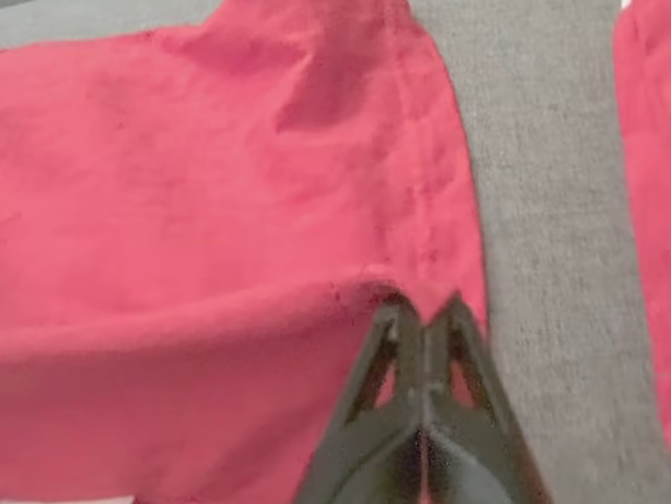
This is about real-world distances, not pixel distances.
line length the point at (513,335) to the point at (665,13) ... 9.2 centimetres
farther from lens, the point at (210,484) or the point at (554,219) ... the point at (554,219)
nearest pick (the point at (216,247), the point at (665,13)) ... the point at (665,13)
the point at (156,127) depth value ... 25.1 centimetres
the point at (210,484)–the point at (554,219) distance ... 10.8 centimetres
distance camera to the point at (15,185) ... 25.5 centimetres
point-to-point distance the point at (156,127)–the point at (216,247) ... 6.5 centimetres
